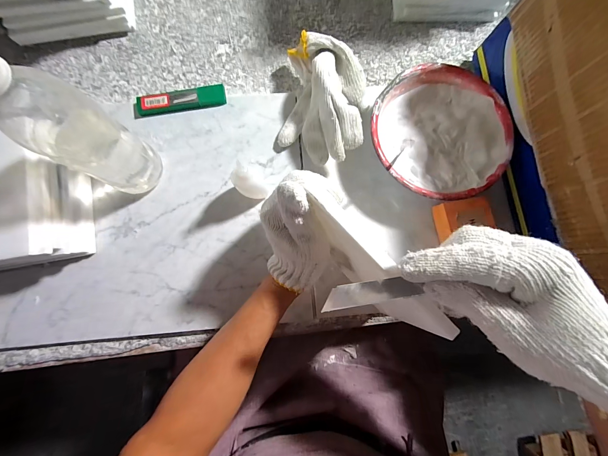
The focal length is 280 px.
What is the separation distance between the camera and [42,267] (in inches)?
13.60

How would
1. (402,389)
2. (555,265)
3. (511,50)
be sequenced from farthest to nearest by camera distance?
(402,389) > (511,50) > (555,265)

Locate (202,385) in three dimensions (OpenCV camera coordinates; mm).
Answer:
(-95, 146, 261)

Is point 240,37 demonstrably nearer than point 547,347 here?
No

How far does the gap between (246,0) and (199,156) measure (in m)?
0.256

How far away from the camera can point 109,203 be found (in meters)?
0.357

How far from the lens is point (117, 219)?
1.164ft

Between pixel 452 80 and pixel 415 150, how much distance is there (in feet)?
0.349

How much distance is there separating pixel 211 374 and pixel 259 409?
0.132m

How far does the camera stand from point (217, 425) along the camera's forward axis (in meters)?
0.261

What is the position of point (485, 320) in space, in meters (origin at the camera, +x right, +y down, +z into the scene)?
(0.113, 0.057, 0.172)

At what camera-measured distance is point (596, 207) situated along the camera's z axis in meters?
0.252

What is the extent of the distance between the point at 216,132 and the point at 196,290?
208 mm

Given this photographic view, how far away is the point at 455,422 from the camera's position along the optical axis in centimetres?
105.0

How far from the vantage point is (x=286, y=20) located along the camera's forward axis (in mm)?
412

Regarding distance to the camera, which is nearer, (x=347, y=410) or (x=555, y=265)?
(x=555, y=265)

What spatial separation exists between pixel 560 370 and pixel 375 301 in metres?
0.106

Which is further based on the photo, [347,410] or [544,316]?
[347,410]

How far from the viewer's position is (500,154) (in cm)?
32.8

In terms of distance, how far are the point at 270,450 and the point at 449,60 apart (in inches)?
22.26

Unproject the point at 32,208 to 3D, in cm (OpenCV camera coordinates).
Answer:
(-28.0, -2.0, 29.0)

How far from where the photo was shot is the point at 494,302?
171mm

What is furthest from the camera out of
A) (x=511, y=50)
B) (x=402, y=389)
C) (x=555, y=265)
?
(x=402, y=389)
